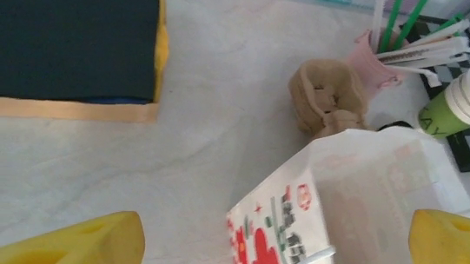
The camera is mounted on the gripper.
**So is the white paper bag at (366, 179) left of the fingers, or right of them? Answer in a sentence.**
In the photo, the white paper bag is found to the right of the gripper.

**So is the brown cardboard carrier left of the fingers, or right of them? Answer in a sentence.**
In the photo, the brown cardboard carrier is found to the left of the gripper.

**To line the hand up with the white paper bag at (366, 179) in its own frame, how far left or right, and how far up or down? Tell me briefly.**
You'd move 94 mm right and 152 mm down.

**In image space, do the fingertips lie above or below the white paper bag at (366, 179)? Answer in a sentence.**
The fingertips appear below the white paper bag at (366, 179) in the frame.

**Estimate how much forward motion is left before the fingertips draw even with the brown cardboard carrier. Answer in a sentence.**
Projected onto the approach axis, the distance from the fingertips to the brown cardboard carrier comes to 280 mm.

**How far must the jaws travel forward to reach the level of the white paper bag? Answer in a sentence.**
Depth-wise, along the approach, the white paper bag lies in front of the fingers by 208 mm.

